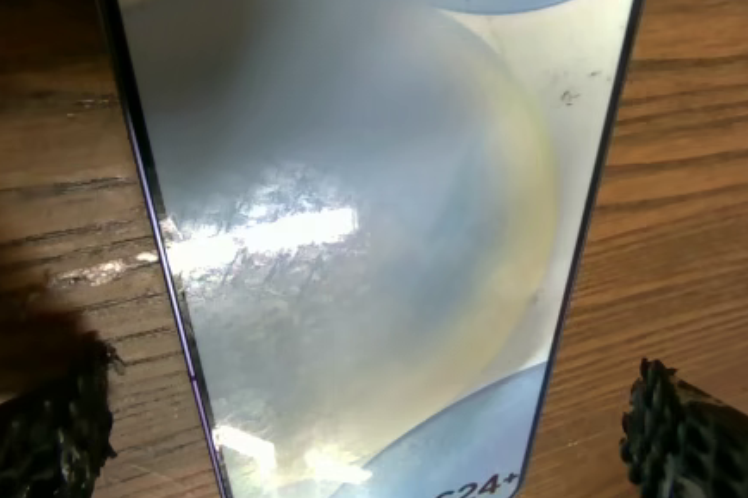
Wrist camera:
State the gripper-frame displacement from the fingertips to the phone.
Should be 0.1 cm right, 5.8 cm up and 0.9 cm forward.
